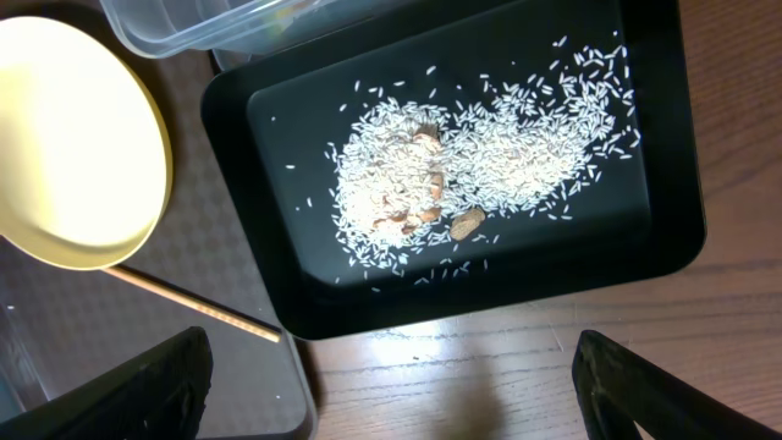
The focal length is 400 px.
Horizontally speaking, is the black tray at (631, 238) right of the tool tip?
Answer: Yes.
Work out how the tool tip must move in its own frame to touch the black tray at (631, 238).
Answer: Right 16.2 cm, then down 5.1 cm, then forward 16.3 cm.
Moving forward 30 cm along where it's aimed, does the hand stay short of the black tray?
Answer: No.
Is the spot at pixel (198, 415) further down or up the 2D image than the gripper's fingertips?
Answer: Down.
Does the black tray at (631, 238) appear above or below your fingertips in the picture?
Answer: Above.
